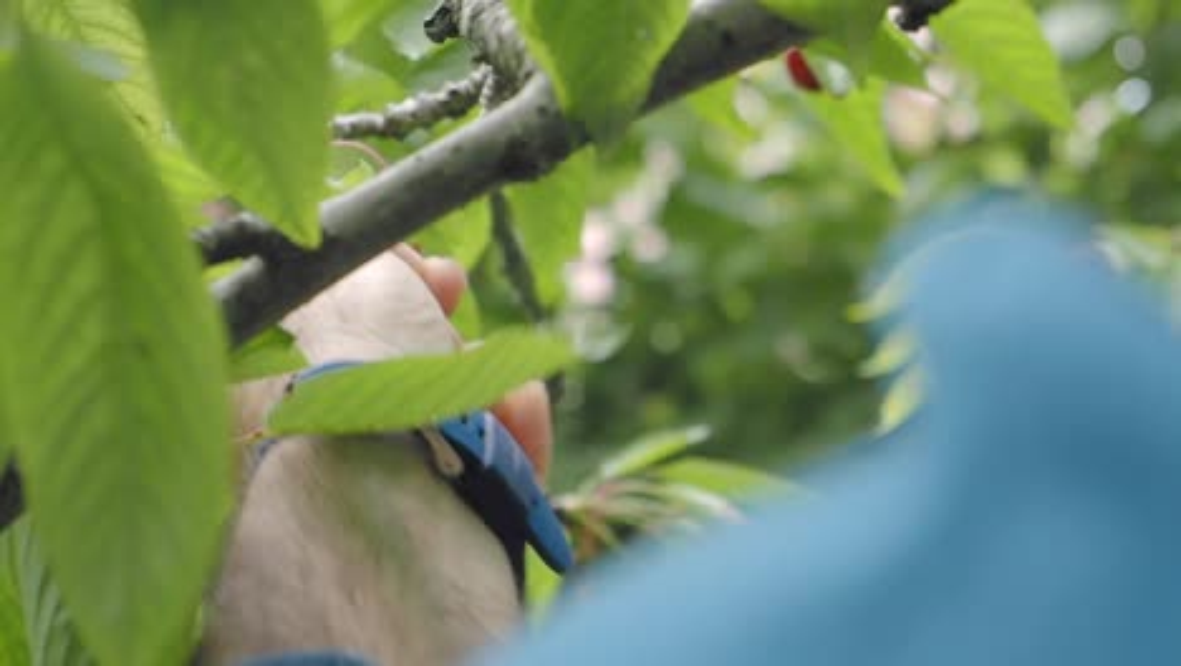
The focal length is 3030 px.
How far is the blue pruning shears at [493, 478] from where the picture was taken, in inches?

about 40.2 inches

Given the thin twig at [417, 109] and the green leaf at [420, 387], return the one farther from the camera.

the thin twig

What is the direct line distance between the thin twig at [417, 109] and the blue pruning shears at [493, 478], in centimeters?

about 13.8 centimeters

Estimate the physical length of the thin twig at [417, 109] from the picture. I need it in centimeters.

about 5.8 centimeters

